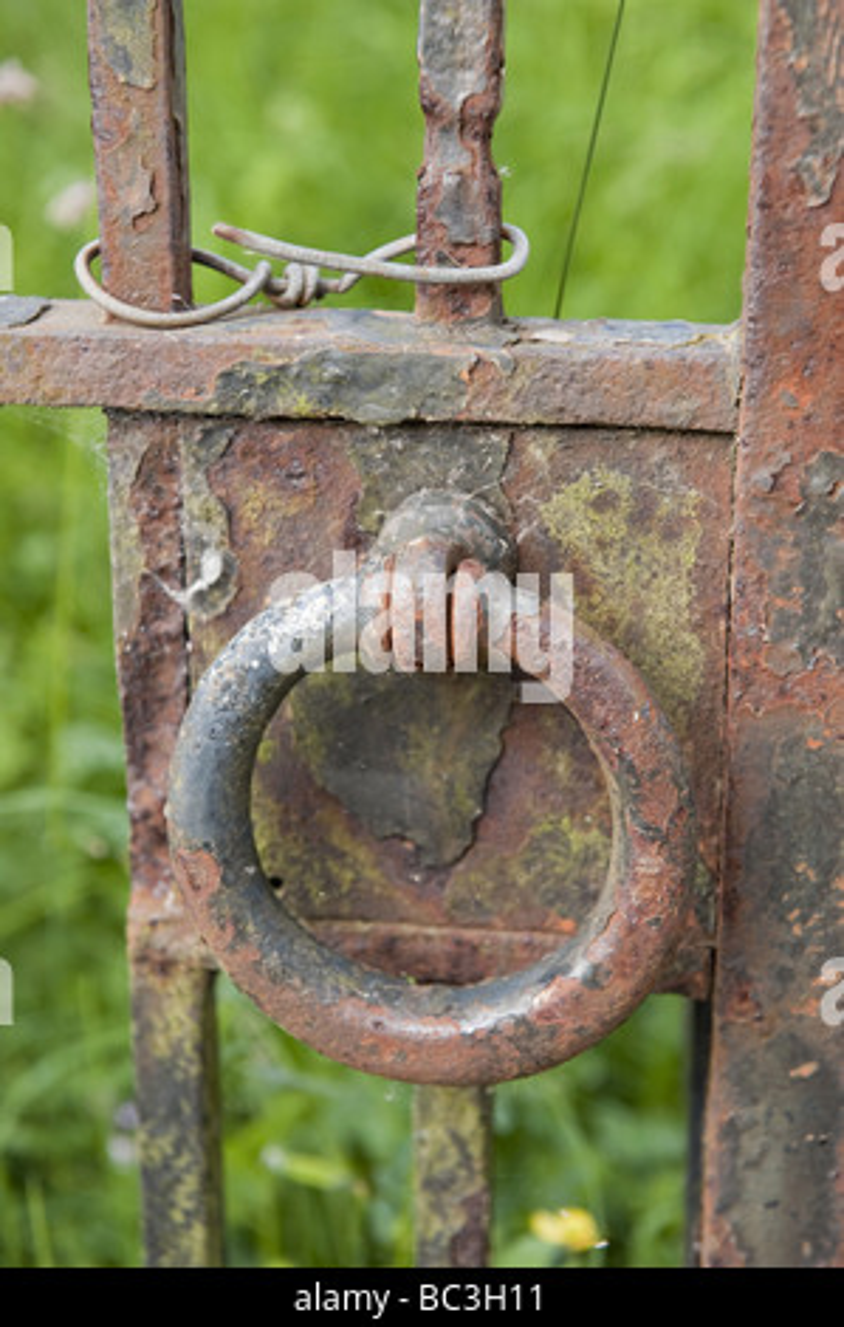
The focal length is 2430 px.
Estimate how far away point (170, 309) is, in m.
0.452
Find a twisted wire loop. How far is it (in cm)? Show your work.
Pixel: (294, 275)
Edges: (86, 292), (526, 258)
Size in pixels = √((526 − 86)² + (292 − 258)²) = 441 px
Real size ≈ 8.5 cm
Depth = focal length × real size ÷ size in pixels = 2430 × 8.5 ÷ 441 = 46.8 cm
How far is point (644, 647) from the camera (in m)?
0.459
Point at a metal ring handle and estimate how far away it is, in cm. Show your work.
Pixel: (385, 1000)
Edges: (170, 791), (667, 950)
Size in pixels = √((667 − 170)² + (950 − 791)²) = 522 px
Real size ≈ 9.5 cm
Depth = focal length × real size ÷ size in pixels = 2430 × 9.5 ÷ 522 = 44.2 cm
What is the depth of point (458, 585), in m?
0.425
